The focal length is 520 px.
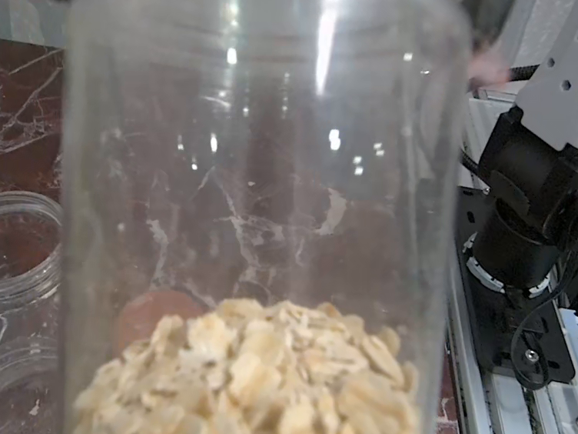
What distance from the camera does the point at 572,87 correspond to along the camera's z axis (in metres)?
0.34

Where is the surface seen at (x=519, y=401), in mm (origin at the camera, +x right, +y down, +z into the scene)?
(168, 127, 401)

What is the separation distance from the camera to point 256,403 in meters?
0.06

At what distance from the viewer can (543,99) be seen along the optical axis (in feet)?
1.18

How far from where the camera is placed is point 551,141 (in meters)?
0.36

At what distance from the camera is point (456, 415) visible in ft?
1.27

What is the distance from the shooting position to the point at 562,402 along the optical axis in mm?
402

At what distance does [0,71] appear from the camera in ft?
1.97

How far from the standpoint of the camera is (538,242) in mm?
415

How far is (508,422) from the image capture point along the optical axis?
0.39 metres
